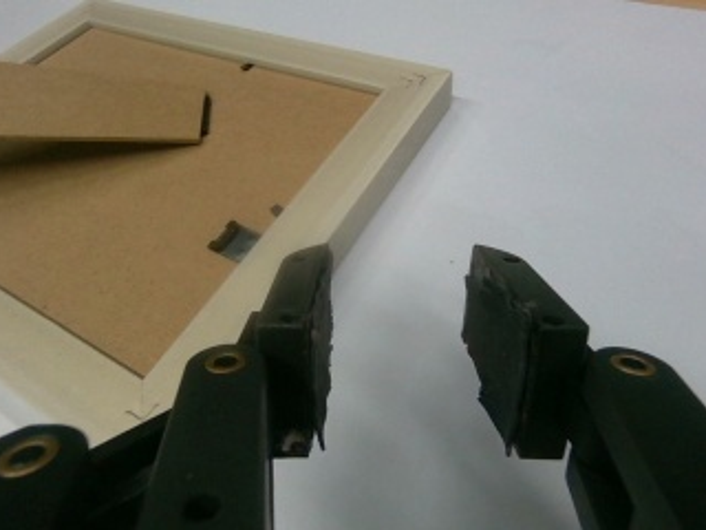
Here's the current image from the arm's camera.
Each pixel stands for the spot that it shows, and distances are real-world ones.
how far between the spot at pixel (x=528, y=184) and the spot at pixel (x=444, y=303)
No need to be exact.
Around 7cm
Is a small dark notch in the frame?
Yep
